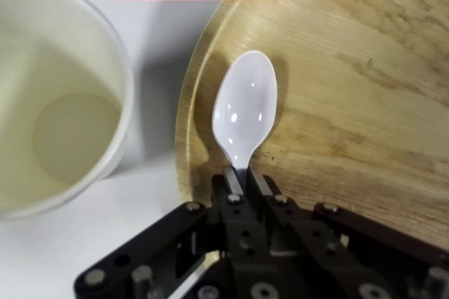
- camera-to-white plastic spoon at (x=246, y=98) distance: 6.3 in
- the round wooden plate at (x=360, y=139) to the white plastic spoon at (x=246, y=98) straight line: 2.9 in
